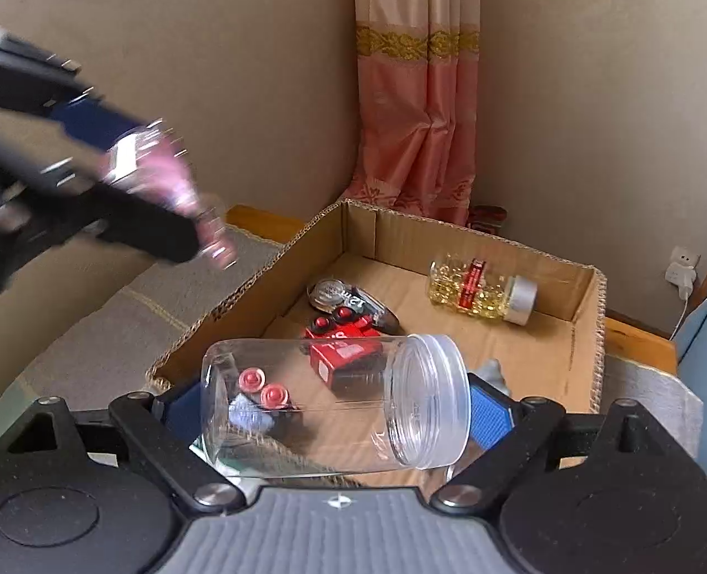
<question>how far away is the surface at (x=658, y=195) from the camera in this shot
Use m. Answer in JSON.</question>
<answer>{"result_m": 0.810}</answer>
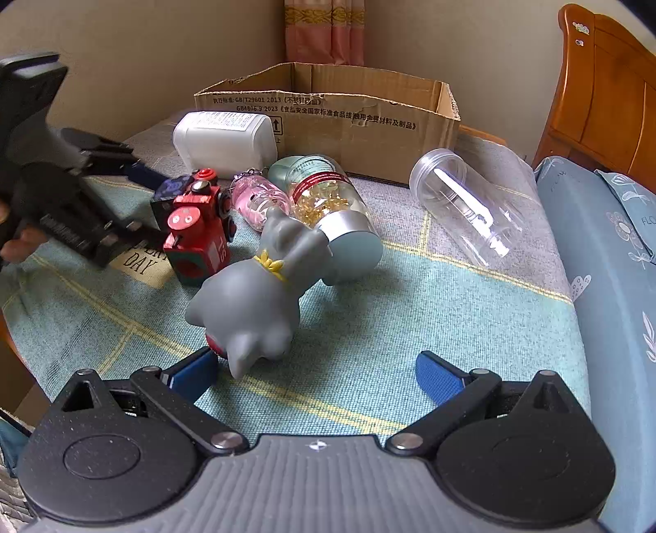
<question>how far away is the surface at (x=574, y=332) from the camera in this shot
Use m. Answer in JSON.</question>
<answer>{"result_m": 0.161}</answer>
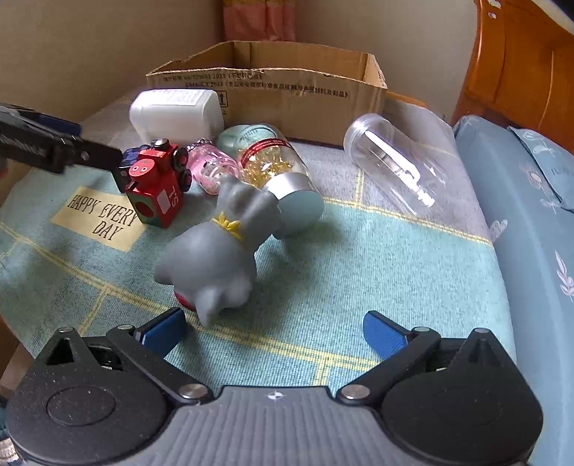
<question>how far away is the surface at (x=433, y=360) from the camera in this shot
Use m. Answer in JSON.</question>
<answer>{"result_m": 0.078}</answer>
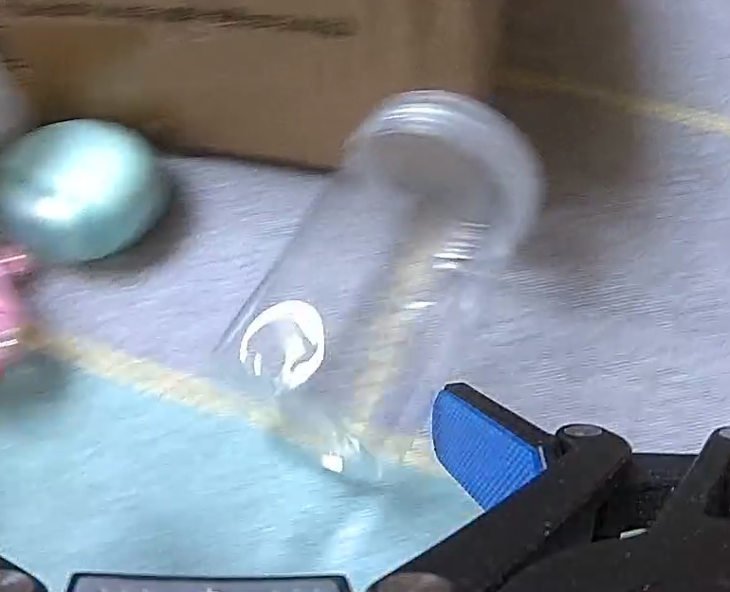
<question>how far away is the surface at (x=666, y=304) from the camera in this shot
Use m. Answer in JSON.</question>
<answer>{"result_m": 0.205}</answer>
